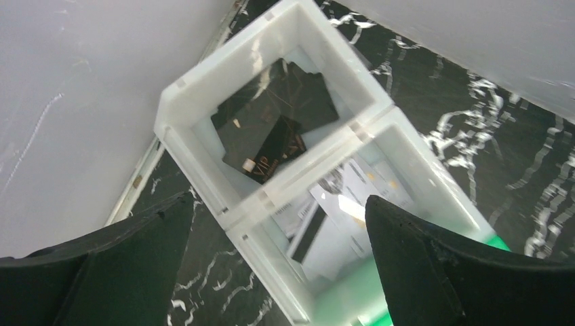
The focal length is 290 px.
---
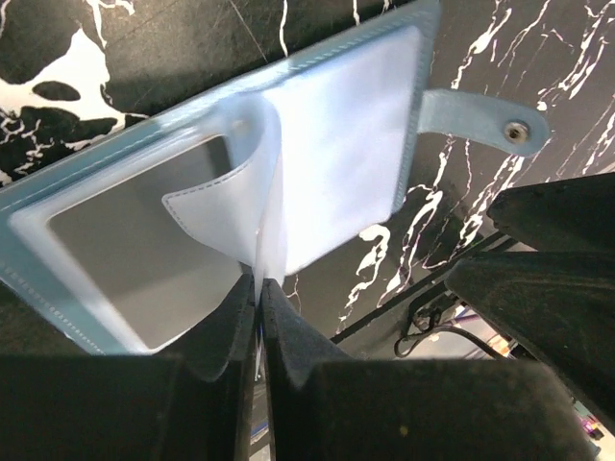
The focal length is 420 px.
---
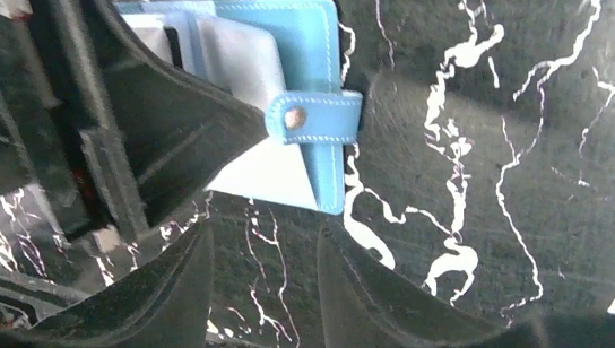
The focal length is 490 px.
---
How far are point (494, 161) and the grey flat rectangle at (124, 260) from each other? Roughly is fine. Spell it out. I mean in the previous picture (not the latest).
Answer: Twenty-three centimetres
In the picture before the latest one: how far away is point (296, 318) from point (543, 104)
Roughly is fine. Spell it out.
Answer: Twenty-three centimetres
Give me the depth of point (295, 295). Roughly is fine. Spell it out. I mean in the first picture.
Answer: Twenty-seven centimetres
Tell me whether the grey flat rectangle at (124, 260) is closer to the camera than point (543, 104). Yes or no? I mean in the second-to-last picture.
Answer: Yes
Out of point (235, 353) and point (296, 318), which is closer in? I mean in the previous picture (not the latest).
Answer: Point (235, 353)
